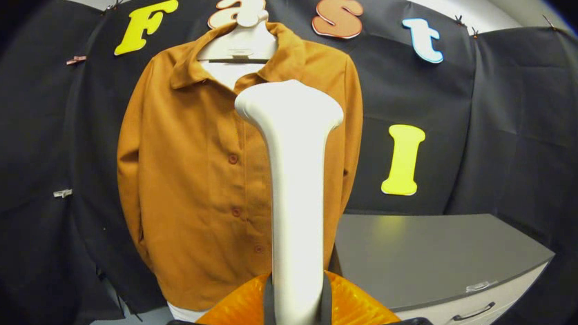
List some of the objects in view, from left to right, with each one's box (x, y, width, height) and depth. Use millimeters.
1. brown button-up shirt: [117, 23, 246, 288]; 350 mm
2. white mannequin: [197, 10, 81, 80]; 328 mm
3. yellow letter: [381, 124, 44, 71]; 784 mm

